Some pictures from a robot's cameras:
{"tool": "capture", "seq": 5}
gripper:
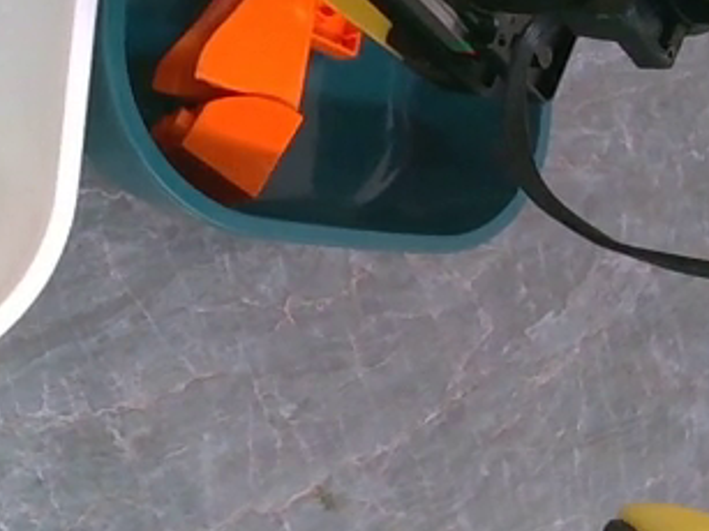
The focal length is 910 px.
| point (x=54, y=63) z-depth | 9 inches. |
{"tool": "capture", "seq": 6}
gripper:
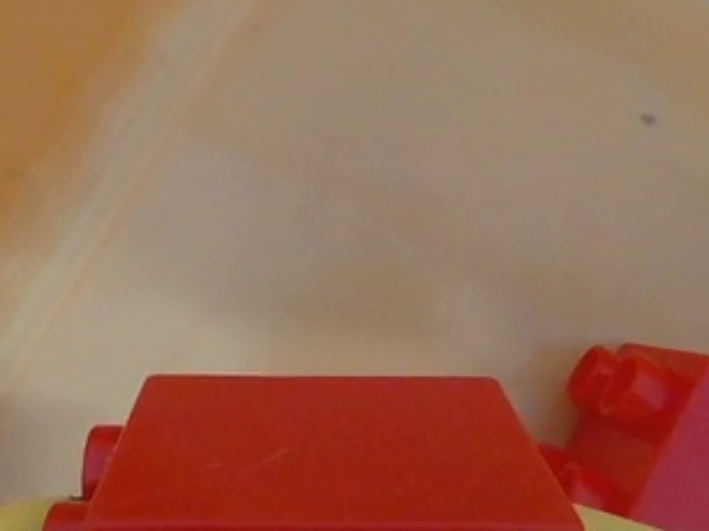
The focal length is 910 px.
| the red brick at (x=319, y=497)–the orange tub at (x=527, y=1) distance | 4 inches. |
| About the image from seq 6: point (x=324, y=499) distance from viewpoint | 3 inches. |
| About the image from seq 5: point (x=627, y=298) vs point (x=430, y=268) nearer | Point (x=430, y=268). |
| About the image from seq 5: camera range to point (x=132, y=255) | 11 inches. |
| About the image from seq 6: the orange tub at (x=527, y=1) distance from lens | 6 inches. |
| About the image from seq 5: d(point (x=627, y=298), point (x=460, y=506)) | 6 inches. |
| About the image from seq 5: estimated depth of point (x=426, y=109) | 14 inches. |
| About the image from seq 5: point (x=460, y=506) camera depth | 15 inches. |
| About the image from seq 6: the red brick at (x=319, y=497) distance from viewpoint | 3 inches. |
